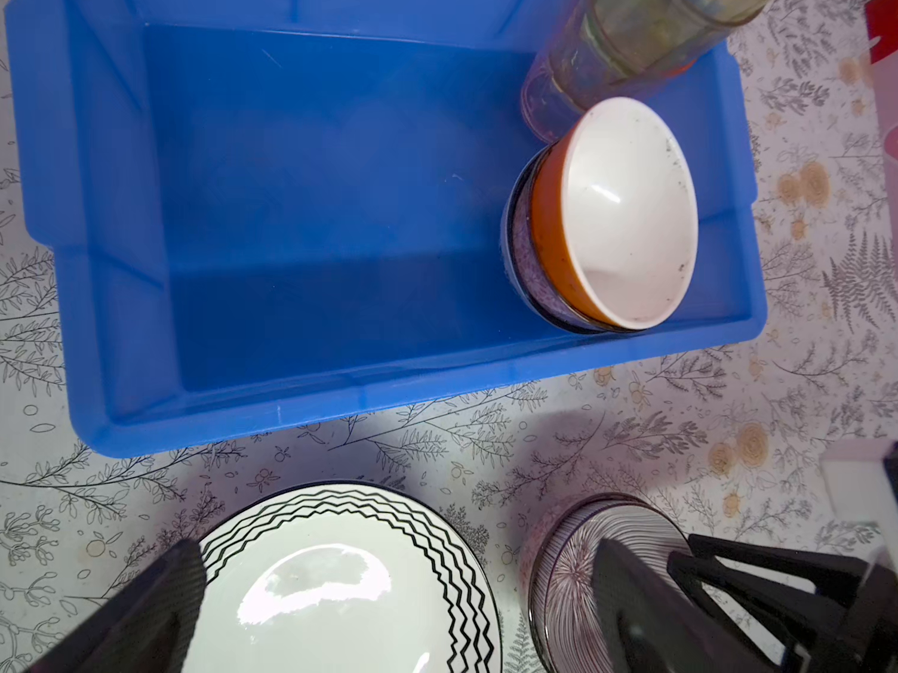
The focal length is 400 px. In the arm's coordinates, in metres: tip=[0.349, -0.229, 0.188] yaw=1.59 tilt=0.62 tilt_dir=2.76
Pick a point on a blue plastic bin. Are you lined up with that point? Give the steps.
Blue plastic bin: pixel (276, 139)
Spot straight below the gripper: (323, 443)
Offset right in the picture: about -0.034 m
Offset up in the picture: about 0.187 m
Picture right, in the arm's axes = (cos(yaw), sin(yaw)) = (cos(1.59), sin(1.59)) = (-0.019, 1.000)
Picture up, in the arm's axes = (-sin(yaw), cos(yaw)) = (-1.000, -0.019)
Move = offset right * picture right + offset up * picture up = -0.034 * (-0.019, 1.000) + 0.187 * (-1.000, -0.019) = (-0.186, -0.038) m
Target = tip + move = (0.349, -0.229) + (-0.186, -0.038) = (0.163, -0.267) m
Distance to move = sqrt((-0.186)^2 + (-0.038)^2) = 0.190 m
Lined up (within 0.02 m)? 0.190 >= 0.02, so no
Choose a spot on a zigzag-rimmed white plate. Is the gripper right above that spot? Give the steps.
Zigzag-rimmed white plate: pixel (347, 584)
Spot straight below the gripper: (323, 443)
Offset right in the picture: about 0.015 m
Offset up in the picture: about -0.080 m
Picture right, in the arm's axes = (cos(yaw), sin(yaw)) = (cos(1.59), sin(1.59)) = (-0.019, 1.000)
Picture up, in the arm's axes = (-sin(yaw), cos(yaw)) = (-1.000, -0.019)
Move = offset right * picture right + offset up * picture up = 0.015 * (-0.019, 1.000) + (-0.080) * (-1.000, -0.019) = (0.080, 0.017) m
Target = tip + move = (0.349, -0.229) + (0.080, 0.017) = (0.429, -0.212) m
Distance to move = sqrt(0.080^2 + 0.017^2) = 0.082 m
Lined up (within 0.02 m)? 0.082 >= 0.02, so no
